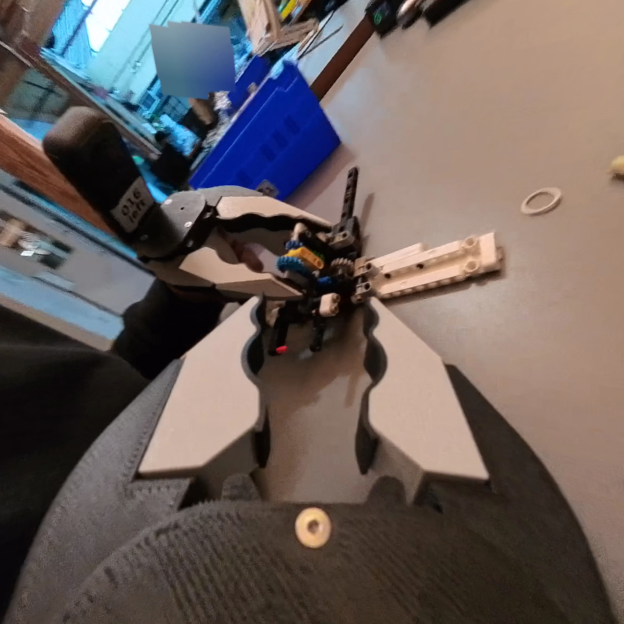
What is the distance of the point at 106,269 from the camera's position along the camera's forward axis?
4336mm

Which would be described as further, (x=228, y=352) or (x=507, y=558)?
(x=228, y=352)

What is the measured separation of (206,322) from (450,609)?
0.344 metres

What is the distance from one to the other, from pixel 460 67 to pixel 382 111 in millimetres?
100

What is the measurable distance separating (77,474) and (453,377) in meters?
0.094

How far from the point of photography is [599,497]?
0.093m

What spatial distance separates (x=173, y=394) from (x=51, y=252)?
16.996ft

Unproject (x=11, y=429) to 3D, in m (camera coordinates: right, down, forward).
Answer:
(-0.174, 0.069, 0.170)

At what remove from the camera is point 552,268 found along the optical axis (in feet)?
0.466

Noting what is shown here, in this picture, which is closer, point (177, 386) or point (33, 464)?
point (177, 386)

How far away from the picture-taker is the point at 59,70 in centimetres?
448.5

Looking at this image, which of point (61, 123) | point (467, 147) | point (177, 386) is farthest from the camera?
point (467, 147)

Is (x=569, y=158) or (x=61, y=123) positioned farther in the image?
(x=61, y=123)

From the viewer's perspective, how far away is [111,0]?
180.61 inches

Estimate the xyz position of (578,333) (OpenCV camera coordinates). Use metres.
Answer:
(0.111, 0.009, 0.121)

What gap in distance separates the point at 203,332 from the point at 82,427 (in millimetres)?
170

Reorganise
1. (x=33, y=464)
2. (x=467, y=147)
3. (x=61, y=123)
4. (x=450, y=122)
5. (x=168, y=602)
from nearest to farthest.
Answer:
(x=168, y=602), (x=33, y=464), (x=61, y=123), (x=467, y=147), (x=450, y=122)

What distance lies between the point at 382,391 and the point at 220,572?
5.3 cm

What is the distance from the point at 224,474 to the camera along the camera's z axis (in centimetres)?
6.4

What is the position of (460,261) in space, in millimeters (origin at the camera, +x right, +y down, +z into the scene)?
(88, -30, 176)

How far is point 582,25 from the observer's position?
21.5cm

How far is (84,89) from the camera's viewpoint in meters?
5.071

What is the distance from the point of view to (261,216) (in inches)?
9.20
